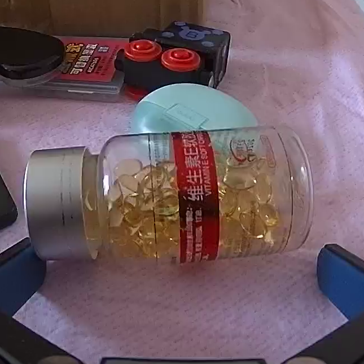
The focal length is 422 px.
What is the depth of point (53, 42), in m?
0.231
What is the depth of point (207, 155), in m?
0.131
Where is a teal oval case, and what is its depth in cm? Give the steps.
Location: (192, 114)
Opposite edges: (133, 109), (242, 105)
Apparent size = √((242 − 133)² + (109 − 105)²) = 109 px
Actual size ≈ 5.1 cm
Distance from the camera = focal length × actual size / apparent size = 422 × 5.1 / 109 = 19.7 cm
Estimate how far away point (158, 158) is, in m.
0.131
